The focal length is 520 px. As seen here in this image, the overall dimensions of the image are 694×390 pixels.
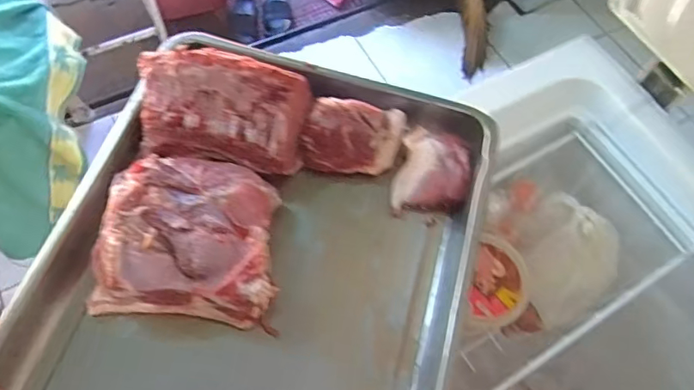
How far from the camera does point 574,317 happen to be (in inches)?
26.17

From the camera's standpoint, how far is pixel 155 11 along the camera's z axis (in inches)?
56.22

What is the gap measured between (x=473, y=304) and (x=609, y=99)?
316mm

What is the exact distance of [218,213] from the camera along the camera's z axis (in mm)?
498

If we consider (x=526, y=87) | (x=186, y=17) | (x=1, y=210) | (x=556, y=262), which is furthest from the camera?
(x=186, y=17)

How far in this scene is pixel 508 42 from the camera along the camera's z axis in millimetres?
1743

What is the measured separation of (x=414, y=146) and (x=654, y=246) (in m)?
0.324

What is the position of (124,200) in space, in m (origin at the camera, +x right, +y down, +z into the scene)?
(-0.207, 0.005, 0.486)

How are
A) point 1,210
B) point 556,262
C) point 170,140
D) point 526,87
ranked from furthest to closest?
point 1,210
point 526,87
point 556,262
point 170,140

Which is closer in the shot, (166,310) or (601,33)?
(166,310)

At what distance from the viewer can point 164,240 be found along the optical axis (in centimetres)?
48.3

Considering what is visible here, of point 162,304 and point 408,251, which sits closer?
point 162,304

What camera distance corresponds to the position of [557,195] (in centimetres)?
66.6

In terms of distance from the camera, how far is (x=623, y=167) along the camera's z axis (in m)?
0.651

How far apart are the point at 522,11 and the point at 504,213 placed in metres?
1.375

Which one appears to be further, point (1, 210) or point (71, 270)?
point (1, 210)

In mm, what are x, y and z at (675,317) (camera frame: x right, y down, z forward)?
(423, 158, 671)

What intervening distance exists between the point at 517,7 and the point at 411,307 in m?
1.576

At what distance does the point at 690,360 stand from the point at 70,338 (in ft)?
2.432

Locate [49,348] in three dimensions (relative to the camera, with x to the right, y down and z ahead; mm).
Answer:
(-276, 142, 483)

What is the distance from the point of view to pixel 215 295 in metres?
0.470

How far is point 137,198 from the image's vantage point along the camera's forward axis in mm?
492

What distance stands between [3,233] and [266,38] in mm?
1072
